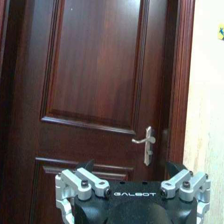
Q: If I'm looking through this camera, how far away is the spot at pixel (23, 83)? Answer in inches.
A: 26.1 inches.
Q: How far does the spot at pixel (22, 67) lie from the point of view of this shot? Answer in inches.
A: 26.1 inches.
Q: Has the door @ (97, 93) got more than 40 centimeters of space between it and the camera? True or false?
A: True.
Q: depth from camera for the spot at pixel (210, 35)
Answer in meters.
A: 0.705 meters.
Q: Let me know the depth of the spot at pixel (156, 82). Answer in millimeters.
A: 749 millimeters.
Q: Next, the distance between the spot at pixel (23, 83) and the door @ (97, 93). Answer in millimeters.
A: 306 millimeters.
